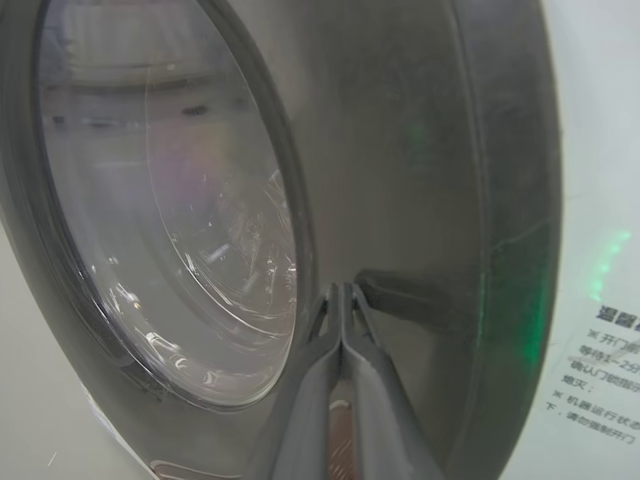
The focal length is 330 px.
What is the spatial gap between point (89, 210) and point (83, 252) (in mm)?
40

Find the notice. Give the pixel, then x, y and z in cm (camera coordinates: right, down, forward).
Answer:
(627, 373), at (8.6, 3.8, 8.7)

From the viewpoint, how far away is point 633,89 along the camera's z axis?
0.226 ft

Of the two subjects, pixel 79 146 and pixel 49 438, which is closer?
pixel 79 146

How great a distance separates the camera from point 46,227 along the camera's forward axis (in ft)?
0.922

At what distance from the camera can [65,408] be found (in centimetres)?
59.3

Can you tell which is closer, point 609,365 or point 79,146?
point 609,365

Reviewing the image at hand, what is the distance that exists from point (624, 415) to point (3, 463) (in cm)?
77.9

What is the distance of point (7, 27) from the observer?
201mm

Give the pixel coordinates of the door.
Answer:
(411, 166)

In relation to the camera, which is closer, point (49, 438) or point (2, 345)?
point (49, 438)

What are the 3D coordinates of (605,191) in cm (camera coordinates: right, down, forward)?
(7.1, -1.2, 7.8)

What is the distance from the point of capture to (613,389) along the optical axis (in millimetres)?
90

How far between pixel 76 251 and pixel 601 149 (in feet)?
1.182

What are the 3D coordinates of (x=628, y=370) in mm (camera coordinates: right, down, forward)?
(86, 37, 87)

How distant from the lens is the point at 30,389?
2.033ft

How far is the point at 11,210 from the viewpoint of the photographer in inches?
10.77

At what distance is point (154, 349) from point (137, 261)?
0.265 ft

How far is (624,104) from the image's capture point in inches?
2.78
